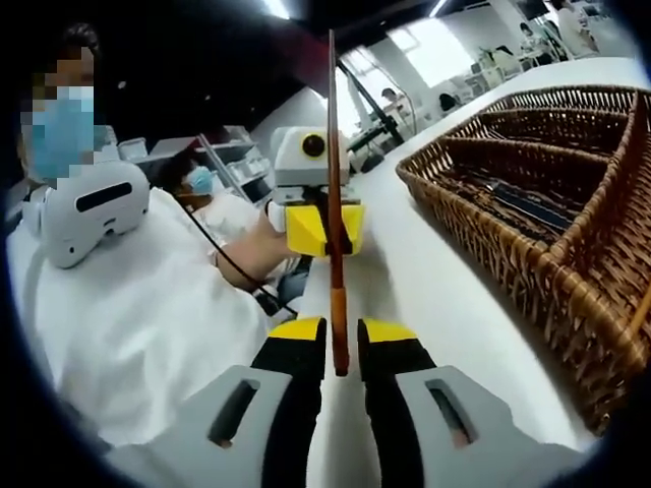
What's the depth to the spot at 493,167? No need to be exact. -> 17 cm
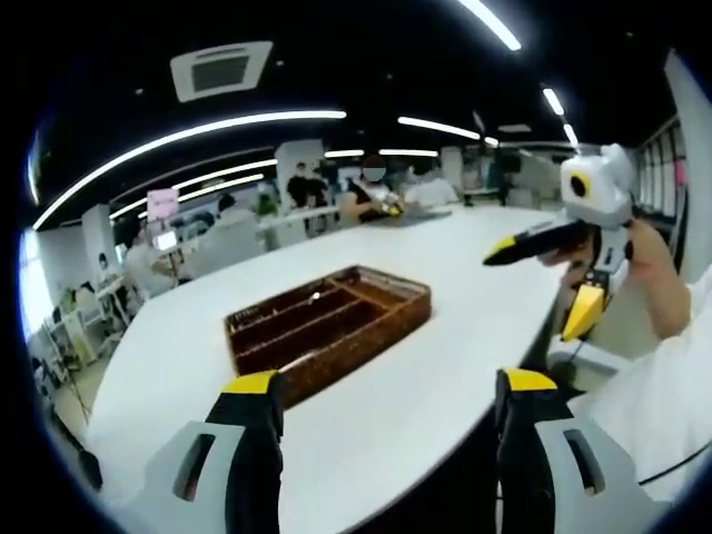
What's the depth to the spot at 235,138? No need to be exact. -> 328 cm
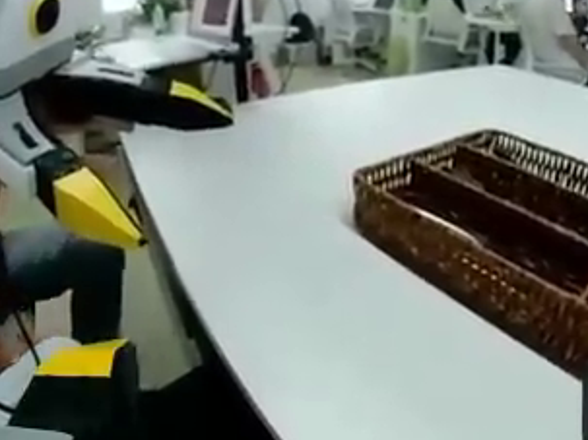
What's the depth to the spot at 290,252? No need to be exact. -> 39 cm
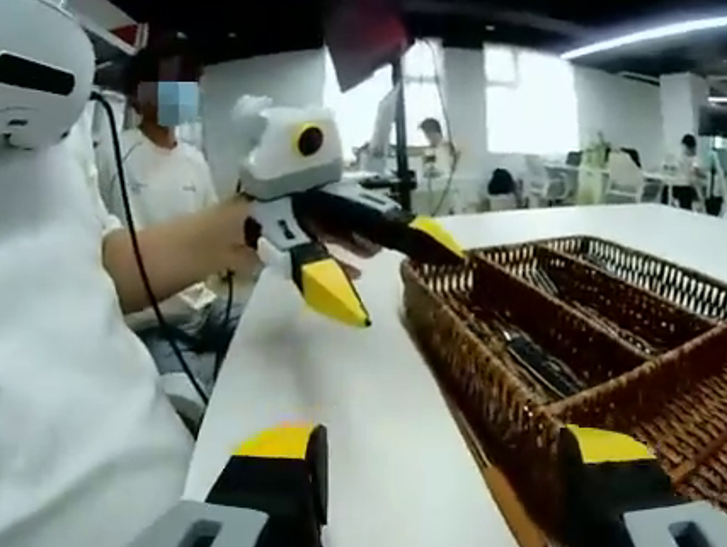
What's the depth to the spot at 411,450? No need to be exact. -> 19 cm
